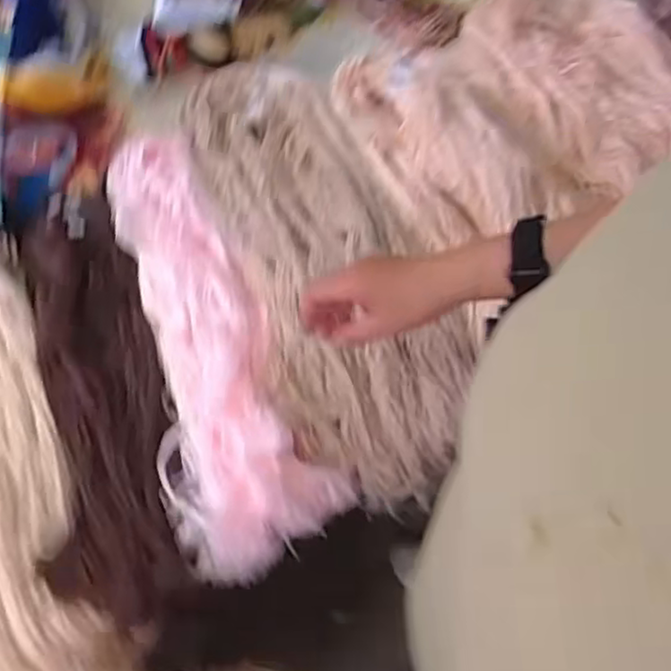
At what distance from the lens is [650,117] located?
2.781 ft

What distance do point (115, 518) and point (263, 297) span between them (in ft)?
0.906

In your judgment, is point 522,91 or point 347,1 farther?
point 347,1

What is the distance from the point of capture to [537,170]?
76.5 centimetres

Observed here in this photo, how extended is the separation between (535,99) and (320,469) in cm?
53.8

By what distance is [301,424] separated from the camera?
0.704 m

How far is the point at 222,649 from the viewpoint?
46.49 inches

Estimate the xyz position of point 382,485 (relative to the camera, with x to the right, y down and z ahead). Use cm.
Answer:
(4.8, 15.3, 70.9)

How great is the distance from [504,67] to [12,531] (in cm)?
77.8

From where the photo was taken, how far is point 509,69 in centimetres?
88.4

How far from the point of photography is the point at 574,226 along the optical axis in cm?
51.3

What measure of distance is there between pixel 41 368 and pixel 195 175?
0.922 ft

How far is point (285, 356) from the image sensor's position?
2.401 feet

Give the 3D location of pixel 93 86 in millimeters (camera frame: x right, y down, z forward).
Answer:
(-322, -332, 927)

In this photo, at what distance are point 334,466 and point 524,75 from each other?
0.549m

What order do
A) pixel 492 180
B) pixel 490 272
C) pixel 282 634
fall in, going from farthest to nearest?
pixel 282 634 → pixel 492 180 → pixel 490 272

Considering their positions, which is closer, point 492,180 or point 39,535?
point 39,535

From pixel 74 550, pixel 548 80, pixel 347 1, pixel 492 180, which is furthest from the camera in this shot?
pixel 347 1

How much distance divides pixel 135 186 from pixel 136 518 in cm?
40.5

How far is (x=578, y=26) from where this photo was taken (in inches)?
37.52

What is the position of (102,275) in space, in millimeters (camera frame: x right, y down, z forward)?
(-263, -67, 785)

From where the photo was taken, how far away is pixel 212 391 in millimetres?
708

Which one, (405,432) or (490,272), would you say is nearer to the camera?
(490,272)
